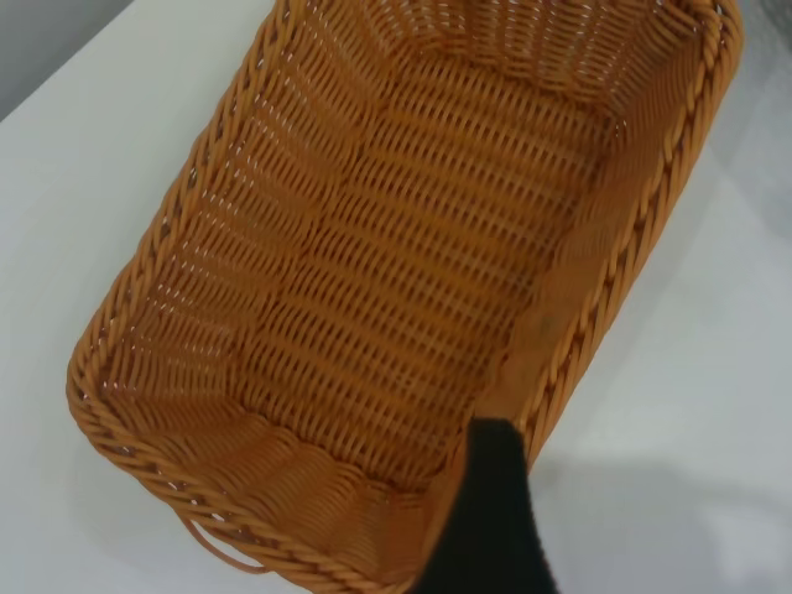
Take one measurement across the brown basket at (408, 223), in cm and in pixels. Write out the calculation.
Physical size: about 20.5 cm
Edges: (211, 121), (596, 345)
Apparent size = sqrt((596 - 211)^2 + (345 - 121)^2) = 445 px
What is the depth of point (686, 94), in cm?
31.4
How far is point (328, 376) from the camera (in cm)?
39.5
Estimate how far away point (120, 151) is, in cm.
47.3
